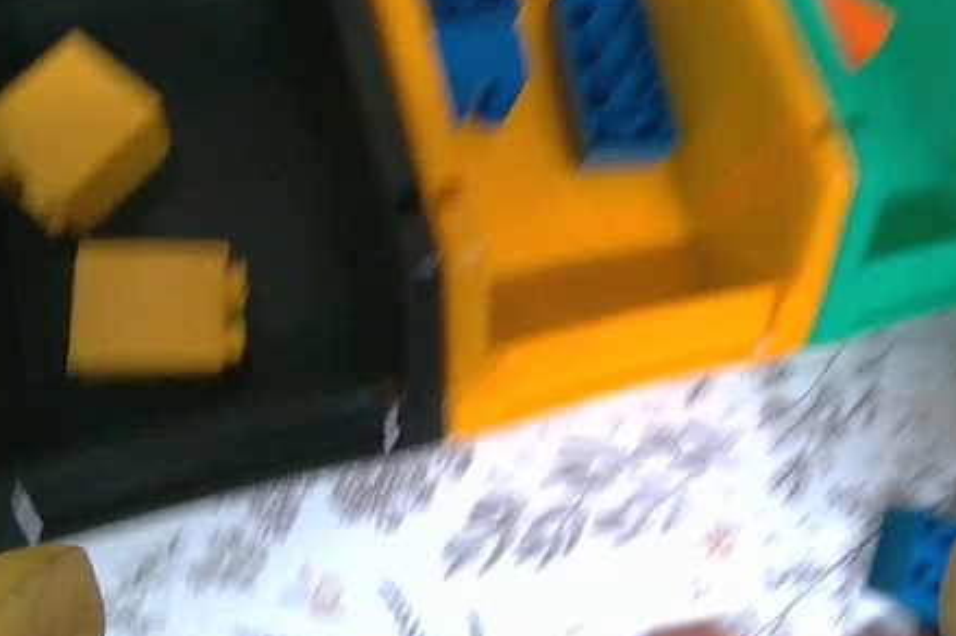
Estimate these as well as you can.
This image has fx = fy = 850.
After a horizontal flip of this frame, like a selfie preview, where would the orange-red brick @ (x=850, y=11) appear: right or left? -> Left
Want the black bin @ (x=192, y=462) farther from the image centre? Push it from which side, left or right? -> Right
